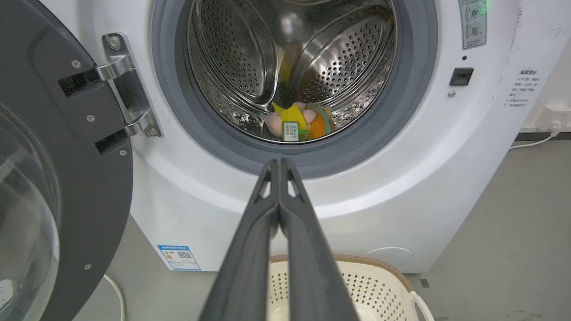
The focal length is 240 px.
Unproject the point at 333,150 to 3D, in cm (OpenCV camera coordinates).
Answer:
(7.8, -1.5, 39.3)

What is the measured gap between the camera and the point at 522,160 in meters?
0.85

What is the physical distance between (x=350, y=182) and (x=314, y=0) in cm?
44.8

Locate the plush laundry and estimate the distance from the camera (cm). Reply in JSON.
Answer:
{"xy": [296, 123], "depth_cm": 53.9}

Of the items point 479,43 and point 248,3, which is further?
point 248,3

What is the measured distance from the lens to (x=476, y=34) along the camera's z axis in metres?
0.25

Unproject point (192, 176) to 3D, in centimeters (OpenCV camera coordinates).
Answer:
(-15.8, 2.7, 40.4)

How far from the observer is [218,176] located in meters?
0.40

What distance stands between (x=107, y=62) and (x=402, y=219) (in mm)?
498

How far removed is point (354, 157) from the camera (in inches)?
14.28

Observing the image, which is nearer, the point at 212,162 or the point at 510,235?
the point at 212,162

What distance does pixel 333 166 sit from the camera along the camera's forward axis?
0.38m

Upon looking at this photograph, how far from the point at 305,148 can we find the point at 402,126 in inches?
6.61

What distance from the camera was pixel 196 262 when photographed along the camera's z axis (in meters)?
0.55

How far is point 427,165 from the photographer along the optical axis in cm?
35.5

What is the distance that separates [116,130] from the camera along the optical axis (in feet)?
0.93

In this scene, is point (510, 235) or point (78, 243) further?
point (510, 235)

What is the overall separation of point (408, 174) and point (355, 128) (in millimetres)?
110
